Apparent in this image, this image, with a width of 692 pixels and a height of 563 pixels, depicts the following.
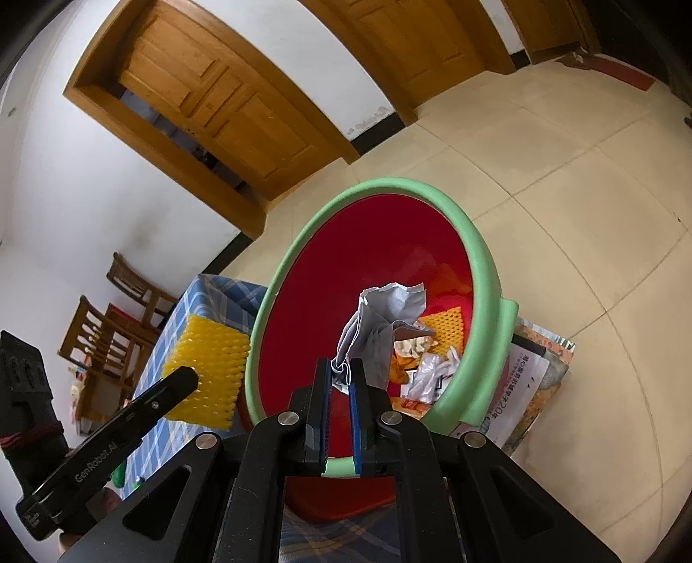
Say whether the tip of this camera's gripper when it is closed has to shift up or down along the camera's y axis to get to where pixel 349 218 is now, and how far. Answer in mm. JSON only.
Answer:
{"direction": "up", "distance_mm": 117}

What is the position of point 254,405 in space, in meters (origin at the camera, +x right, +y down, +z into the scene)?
(-0.077, 0.099, 0.220)

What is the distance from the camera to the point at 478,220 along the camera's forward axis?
77.6 centimetres

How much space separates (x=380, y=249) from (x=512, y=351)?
0.229 meters

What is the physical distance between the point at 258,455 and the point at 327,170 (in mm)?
1897

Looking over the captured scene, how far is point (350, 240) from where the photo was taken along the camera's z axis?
29.5cm

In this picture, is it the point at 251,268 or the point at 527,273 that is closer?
the point at 527,273

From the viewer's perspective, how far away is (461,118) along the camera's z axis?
1093 millimetres

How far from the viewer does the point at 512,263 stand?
63.7cm

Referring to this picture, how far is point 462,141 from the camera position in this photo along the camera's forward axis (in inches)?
39.55

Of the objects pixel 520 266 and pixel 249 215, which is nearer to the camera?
pixel 520 266

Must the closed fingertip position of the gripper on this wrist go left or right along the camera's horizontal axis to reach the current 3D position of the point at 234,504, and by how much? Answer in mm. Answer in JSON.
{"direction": "left", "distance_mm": 24}

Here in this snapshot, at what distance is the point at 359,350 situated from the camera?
0.135 m

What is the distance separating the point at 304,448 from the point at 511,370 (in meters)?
0.336

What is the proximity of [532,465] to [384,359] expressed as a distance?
54.8 centimetres

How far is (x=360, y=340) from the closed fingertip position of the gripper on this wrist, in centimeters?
1.8

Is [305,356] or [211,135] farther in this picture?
[211,135]

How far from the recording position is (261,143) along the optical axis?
1.642 meters

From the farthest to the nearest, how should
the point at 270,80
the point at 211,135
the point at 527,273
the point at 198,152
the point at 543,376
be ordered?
the point at 198,152
the point at 211,135
the point at 270,80
the point at 527,273
the point at 543,376

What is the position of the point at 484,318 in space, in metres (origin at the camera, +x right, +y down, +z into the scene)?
(0.077, 0.012, 0.128)

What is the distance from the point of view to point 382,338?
0.139m

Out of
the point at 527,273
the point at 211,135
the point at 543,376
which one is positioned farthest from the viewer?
the point at 211,135

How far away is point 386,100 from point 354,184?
58.3cm

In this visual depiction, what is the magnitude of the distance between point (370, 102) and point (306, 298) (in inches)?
58.47

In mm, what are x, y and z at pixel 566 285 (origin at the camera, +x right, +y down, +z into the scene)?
(579, -28, 502)

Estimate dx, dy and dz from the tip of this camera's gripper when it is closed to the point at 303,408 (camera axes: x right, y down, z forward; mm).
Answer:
(-14, 3, -41)

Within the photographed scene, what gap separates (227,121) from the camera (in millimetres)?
1472
